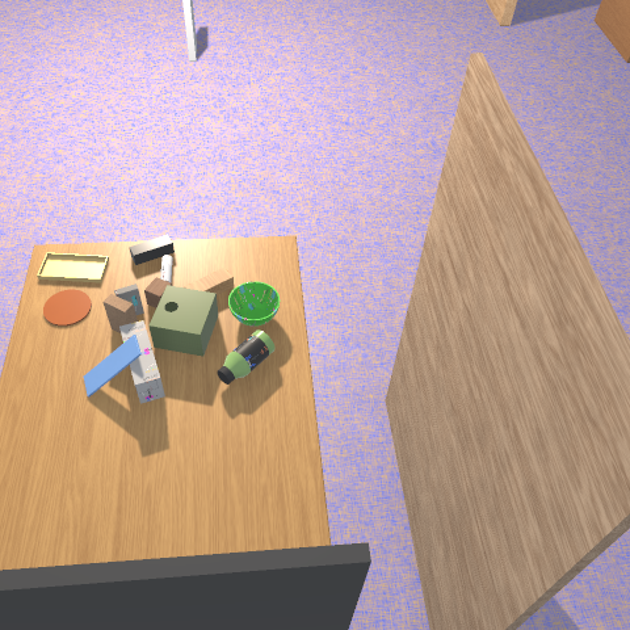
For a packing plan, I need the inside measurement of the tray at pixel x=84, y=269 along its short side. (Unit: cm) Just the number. 6
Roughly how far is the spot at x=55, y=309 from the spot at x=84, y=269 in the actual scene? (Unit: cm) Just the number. 11
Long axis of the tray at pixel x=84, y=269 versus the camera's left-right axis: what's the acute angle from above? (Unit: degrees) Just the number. 2
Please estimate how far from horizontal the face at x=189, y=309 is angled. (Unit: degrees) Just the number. 0
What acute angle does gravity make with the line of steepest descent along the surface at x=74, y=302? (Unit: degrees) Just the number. 90
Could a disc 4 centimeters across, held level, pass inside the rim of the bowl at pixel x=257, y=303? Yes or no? yes
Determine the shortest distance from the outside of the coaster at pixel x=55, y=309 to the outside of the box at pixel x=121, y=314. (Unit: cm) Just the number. 6
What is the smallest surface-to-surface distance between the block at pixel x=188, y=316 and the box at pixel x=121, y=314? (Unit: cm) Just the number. 4
